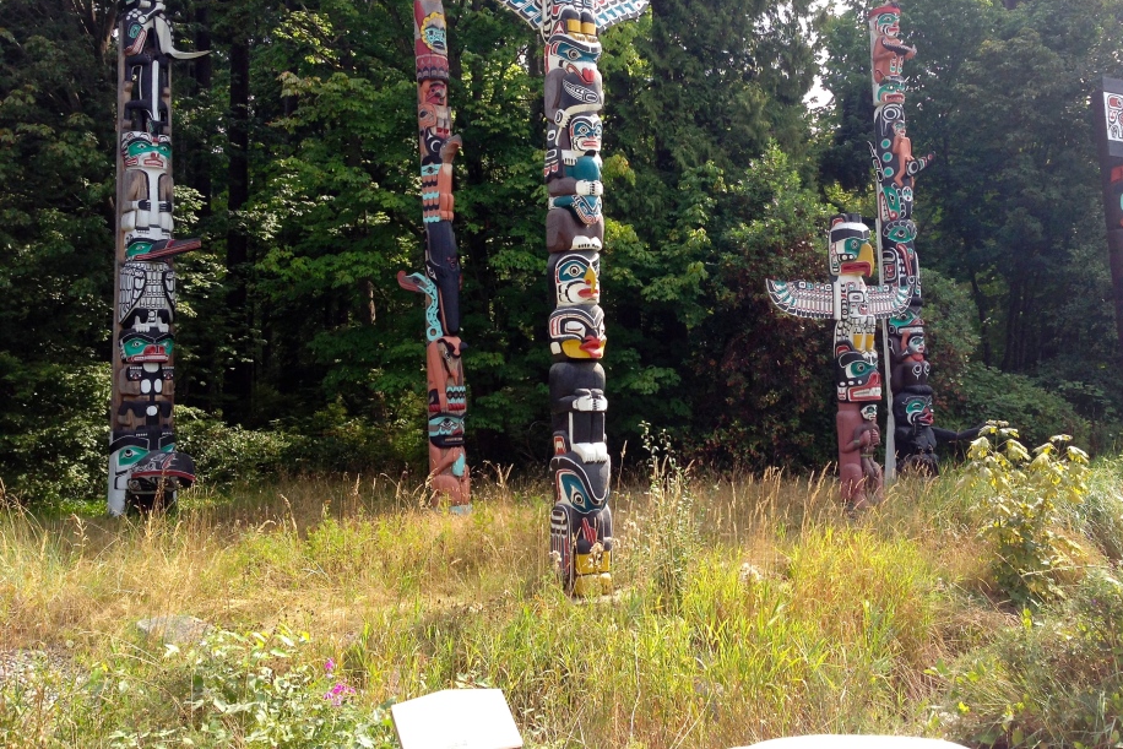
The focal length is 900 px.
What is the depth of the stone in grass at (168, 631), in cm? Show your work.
Edges: (137, 629), (209, 625)
Actual size ≈ 33.8 cm
Size in pixels = √((209 - 137)² + (629 - 625)²) = 72 px
Distance from the camera = focal length × actual size / size in pixels = 900 × 33.8 / 72 = 422.5 cm
